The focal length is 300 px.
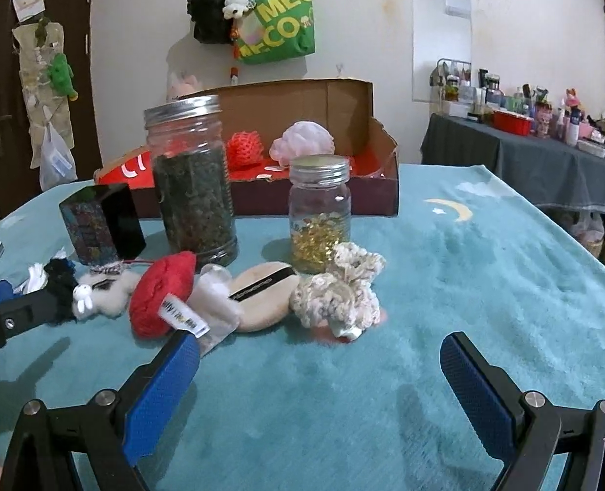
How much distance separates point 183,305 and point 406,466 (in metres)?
0.125

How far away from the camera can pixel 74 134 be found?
122.1cm

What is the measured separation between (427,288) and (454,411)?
95 millimetres

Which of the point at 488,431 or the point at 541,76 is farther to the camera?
the point at 541,76

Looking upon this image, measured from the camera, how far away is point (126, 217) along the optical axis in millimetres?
230

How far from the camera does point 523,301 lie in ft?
0.536

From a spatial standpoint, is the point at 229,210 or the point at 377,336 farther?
the point at 229,210

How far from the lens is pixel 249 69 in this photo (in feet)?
3.968

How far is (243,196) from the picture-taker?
292 millimetres

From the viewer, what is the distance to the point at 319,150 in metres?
0.428

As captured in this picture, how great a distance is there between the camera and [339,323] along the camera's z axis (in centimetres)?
14.4

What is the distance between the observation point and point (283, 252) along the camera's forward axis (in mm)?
243

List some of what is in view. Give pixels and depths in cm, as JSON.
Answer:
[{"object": "round beige puff", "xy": [260, 296], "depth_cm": 17.2}, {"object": "cream crochet scrunchie", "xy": [338, 296], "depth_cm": 14.5}]

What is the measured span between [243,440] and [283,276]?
3.94 inches

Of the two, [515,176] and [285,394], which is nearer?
[285,394]

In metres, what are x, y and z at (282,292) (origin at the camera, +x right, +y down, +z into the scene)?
(-0.011, 0.027, 0.172)

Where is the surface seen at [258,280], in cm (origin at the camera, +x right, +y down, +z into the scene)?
(-2.7, 2.2, 18.7)

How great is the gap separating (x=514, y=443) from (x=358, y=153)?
506mm
